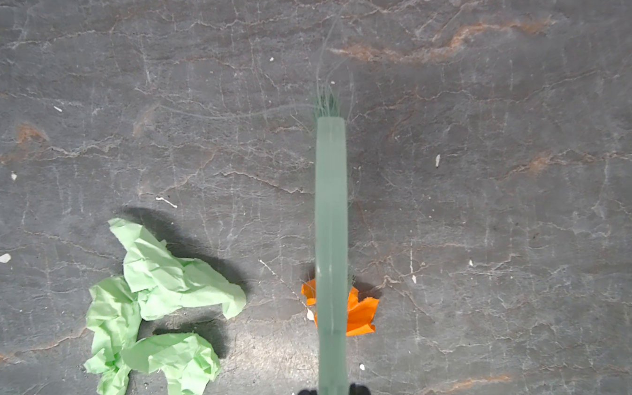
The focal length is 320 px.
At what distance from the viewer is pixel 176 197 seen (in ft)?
0.771

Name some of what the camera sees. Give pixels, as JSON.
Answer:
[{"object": "thin pale green brush", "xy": [330, 218]}]

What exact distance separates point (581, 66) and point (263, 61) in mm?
252

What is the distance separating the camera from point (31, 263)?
22.9cm

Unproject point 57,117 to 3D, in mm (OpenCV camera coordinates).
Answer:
(-177, -51, 231)

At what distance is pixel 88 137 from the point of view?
0.761 feet

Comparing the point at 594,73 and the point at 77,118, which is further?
the point at 594,73

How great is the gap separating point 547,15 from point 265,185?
0.835 ft

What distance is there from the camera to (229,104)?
237mm

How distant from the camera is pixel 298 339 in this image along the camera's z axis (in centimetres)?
23.7

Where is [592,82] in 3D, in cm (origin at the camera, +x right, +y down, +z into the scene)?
(22.5, -8.7, 25.2)

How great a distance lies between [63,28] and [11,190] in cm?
11.0

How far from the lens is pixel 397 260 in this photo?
0.242 m

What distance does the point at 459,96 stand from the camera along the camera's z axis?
24.6cm

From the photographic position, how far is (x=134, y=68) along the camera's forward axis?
0.769ft

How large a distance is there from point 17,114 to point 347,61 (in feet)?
0.757
